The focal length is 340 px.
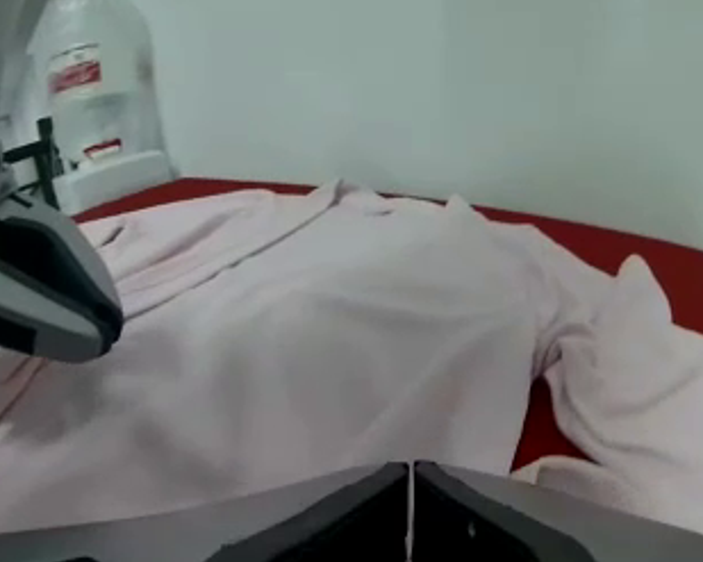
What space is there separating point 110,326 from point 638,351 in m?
0.287

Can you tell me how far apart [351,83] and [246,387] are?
515mm

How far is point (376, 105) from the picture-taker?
0.512 m

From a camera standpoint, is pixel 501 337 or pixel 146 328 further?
pixel 146 328

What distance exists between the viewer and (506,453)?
0.129m

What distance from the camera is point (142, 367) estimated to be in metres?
0.194

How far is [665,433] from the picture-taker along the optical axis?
0.353 ft

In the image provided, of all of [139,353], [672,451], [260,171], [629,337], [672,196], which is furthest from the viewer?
[260,171]

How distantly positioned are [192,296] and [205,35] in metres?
0.725

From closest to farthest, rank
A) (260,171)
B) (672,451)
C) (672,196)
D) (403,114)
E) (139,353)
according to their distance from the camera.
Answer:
(672,451), (139,353), (672,196), (403,114), (260,171)

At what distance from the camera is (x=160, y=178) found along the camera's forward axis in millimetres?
909

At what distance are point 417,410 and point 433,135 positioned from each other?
17.22 inches

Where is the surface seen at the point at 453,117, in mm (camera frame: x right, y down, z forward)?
(138, -233, 447)

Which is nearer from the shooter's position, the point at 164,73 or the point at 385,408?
the point at 385,408

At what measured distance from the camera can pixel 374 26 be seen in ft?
1.504

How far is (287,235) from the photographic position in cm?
40.0

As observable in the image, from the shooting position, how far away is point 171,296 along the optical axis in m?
0.284

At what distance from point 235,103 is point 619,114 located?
71.2 centimetres

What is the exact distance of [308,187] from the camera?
646 mm

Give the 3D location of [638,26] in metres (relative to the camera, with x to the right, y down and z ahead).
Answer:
(0.310, -0.301, 0.259)

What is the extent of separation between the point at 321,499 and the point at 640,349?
18.4 cm

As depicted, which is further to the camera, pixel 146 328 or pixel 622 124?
pixel 622 124

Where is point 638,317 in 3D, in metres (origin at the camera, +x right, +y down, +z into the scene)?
(0.181, 0.022, 0.173)
